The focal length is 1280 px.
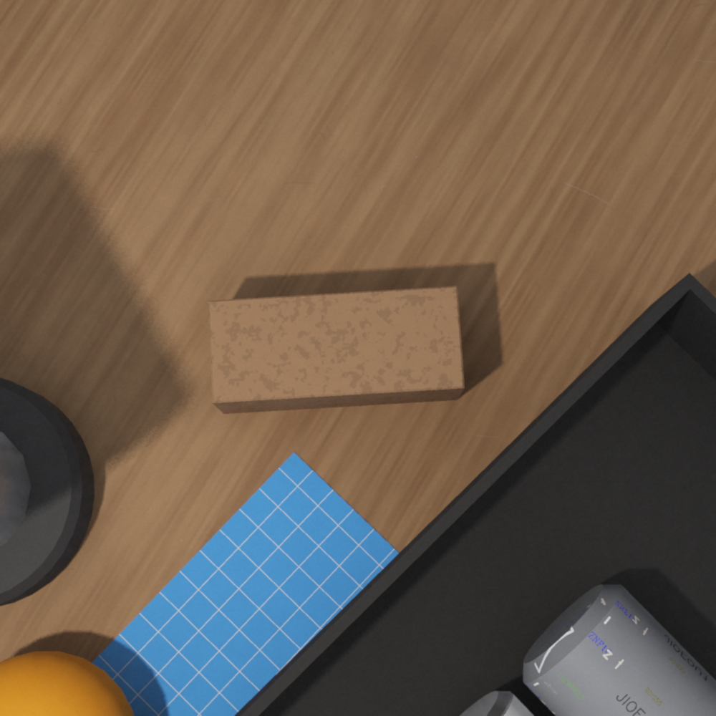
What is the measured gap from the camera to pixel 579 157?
63.1 cm

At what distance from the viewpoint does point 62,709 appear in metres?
0.525

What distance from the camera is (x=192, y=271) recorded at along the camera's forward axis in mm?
623

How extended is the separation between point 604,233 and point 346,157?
0.434 feet

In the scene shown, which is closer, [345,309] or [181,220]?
[345,309]

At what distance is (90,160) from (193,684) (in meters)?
0.259

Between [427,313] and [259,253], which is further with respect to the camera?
[259,253]

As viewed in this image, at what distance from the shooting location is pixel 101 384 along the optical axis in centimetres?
61.5

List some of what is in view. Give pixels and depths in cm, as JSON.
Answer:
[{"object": "box", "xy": [336, 350], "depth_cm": 56.8}]

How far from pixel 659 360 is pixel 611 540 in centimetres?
8.9

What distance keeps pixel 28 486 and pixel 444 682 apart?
0.210 m

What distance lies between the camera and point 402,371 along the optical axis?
1.857 feet

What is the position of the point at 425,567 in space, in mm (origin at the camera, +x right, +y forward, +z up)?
(32, 598, -98)

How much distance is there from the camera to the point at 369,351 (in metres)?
0.567

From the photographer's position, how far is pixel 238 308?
1.871 ft

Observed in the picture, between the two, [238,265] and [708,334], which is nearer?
[708,334]

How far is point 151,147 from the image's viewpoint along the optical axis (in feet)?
2.074

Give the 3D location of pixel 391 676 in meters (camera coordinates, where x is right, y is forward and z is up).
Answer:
(0.015, 0.591, -0.148)
